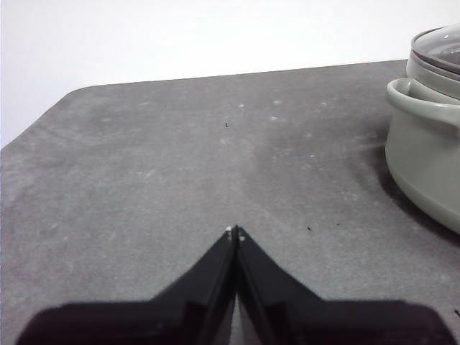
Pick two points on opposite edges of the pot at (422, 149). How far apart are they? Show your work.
True size ≈ 17.4 cm
Opposite edges: (422, 33), (422, 210)
Size in the image = 210 - 33 = 177 px
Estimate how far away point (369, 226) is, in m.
0.304
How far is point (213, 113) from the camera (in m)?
0.563
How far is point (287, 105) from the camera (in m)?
0.571
